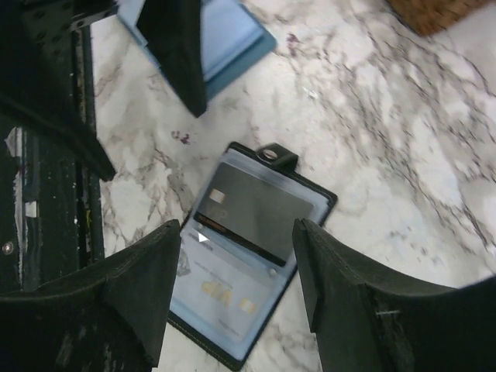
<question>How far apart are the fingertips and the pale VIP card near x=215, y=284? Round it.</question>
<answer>11 centimetres</answer>
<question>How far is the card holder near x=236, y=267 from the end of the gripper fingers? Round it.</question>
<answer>10 centimetres</answer>
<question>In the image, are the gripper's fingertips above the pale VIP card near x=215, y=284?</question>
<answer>yes</answer>
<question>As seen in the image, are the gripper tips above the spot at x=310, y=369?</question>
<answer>yes</answer>
